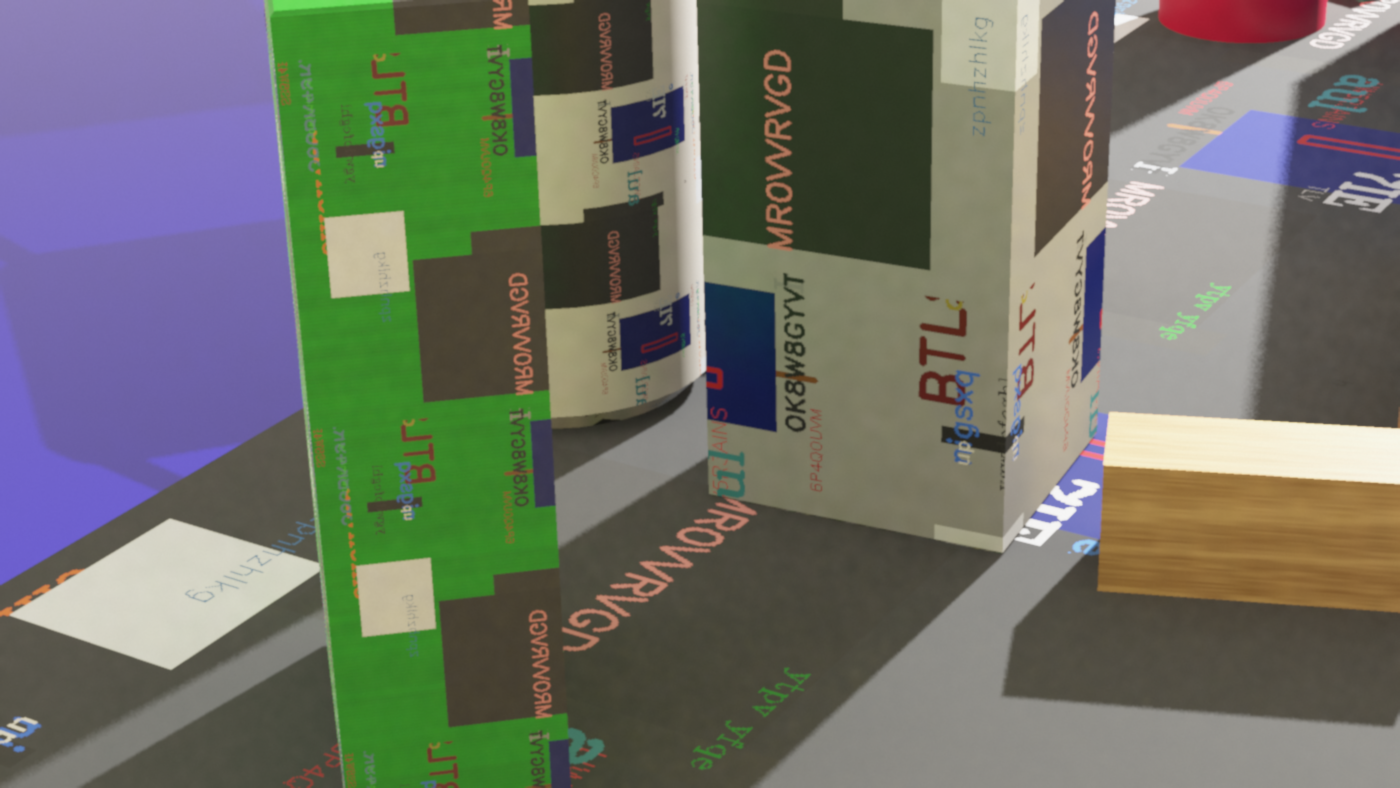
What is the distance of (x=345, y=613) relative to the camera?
459 mm

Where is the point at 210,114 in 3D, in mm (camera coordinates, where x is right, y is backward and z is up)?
(-683, -3639, 390)

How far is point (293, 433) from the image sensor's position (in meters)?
0.655

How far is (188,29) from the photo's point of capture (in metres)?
4.012

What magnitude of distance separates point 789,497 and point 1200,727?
125 millimetres

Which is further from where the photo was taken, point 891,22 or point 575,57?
point 575,57

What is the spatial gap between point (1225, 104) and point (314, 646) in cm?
42.9

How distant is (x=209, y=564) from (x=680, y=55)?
164 mm

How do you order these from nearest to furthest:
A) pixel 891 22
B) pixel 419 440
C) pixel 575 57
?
pixel 419 440 < pixel 891 22 < pixel 575 57

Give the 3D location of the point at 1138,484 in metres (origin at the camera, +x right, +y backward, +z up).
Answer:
(0.094, -0.559, -0.019)

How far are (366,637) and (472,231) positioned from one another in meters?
0.078

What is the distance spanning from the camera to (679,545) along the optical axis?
1.956 feet

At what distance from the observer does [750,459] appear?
0.608 m

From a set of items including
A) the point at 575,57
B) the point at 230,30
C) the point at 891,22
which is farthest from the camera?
the point at 230,30

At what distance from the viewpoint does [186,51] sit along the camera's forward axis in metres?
3.910

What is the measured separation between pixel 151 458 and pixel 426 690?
2.243 metres

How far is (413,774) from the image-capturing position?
475 mm

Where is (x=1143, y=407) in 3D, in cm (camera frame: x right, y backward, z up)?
(11.2, -65.6, -0.3)

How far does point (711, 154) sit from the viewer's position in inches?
22.84

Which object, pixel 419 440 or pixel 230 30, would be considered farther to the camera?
pixel 230 30

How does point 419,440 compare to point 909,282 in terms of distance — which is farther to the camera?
point 909,282

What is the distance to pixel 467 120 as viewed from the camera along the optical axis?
0.426 m

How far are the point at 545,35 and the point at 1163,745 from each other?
218 mm
